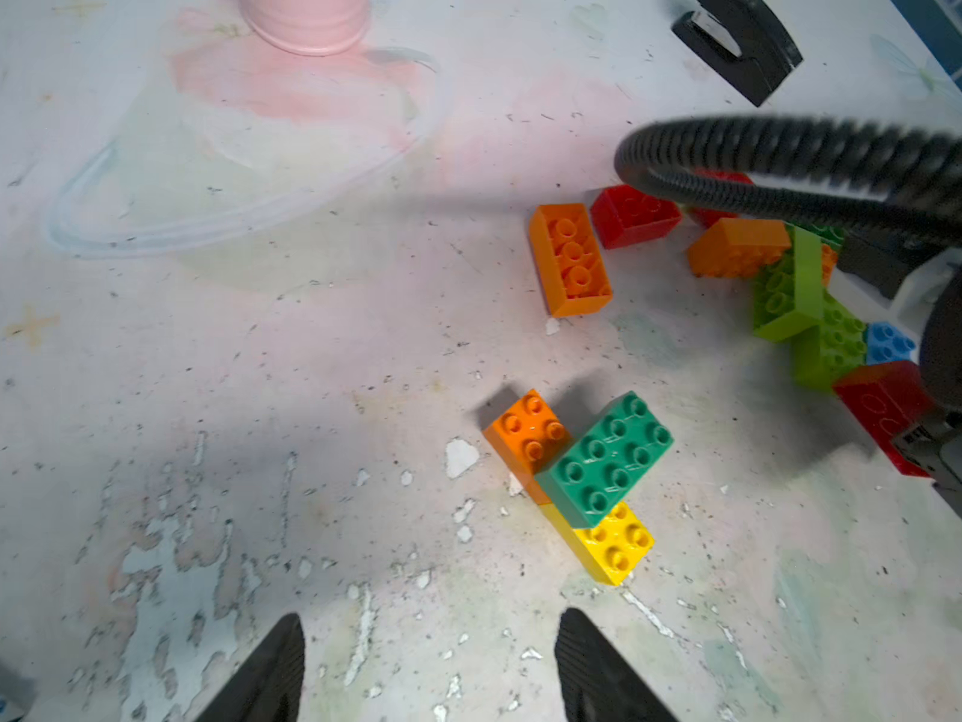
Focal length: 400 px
For alignment with the orange brick near <743, 244>, what lateral step should the arm take? A rough figure will do. Answer in a sentence.
Answer: To line the gripper up with the orange brick near <743, 244>, it needs to move 0.20m right.
Robot self-check: advance 0.2m in gripper direction; still short of the green brick near <591, 477>?
Answer: No
What is the remaining forward travel for the fingers to reach the orange brick near <743, 244>? A rough figure will do. Answer in a sentence.
Answer: The forward offset of the orange brick near <743, 244> from the gripper's fingertips along the approach axis is 0.20m.
